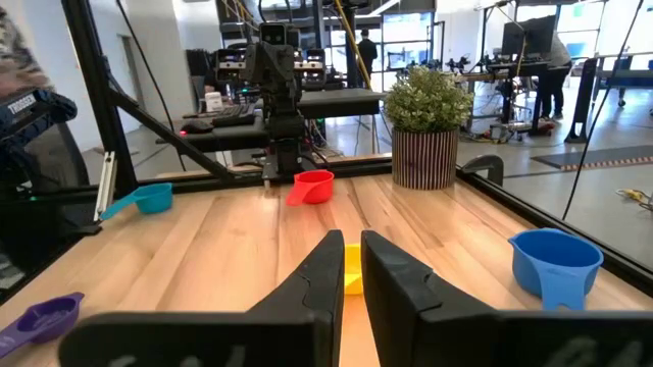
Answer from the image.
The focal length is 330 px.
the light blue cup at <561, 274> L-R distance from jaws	Right by 21.8 cm
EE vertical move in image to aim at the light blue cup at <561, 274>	Down
